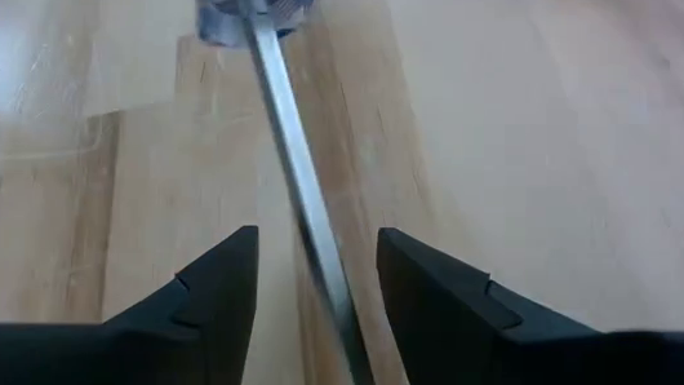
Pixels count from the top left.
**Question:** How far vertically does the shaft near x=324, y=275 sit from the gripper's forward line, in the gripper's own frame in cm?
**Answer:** down: 1.6 cm

